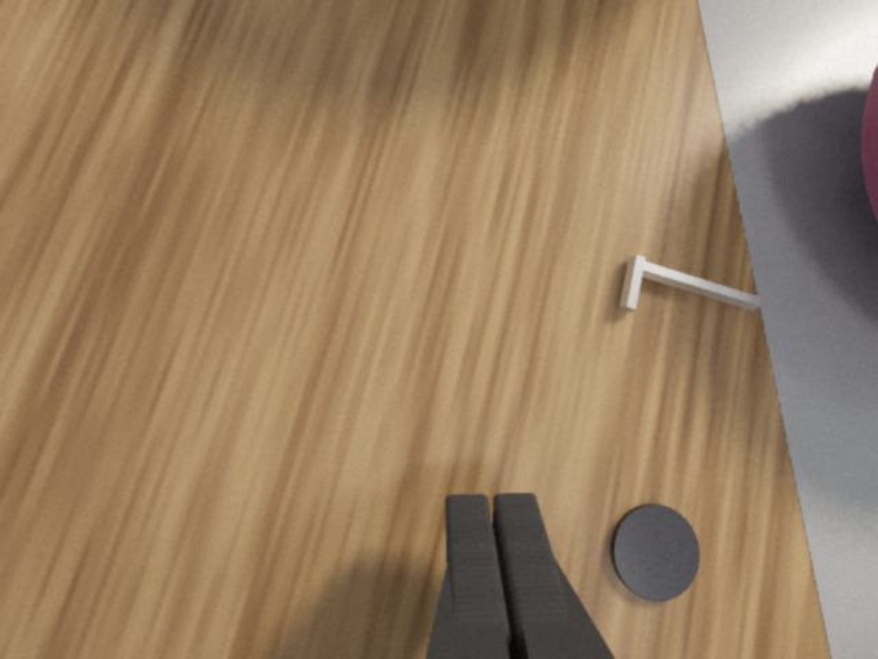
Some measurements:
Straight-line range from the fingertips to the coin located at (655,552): 4.3 cm.
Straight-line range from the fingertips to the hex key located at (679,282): 7.7 cm.
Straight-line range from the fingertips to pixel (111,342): 9.2 cm.
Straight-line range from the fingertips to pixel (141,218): 10.5 cm.
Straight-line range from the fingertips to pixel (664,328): 6.8 cm.
